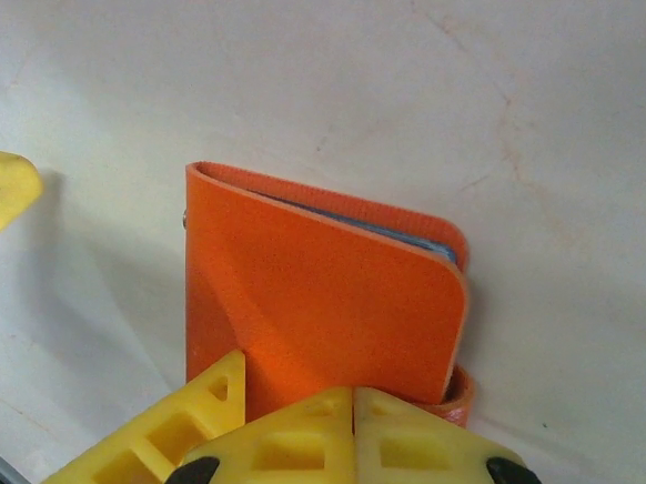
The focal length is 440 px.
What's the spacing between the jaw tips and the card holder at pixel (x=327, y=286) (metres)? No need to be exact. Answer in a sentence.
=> The separation between the fingertips and the card holder at pixel (x=327, y=286) measures 0.03 m.
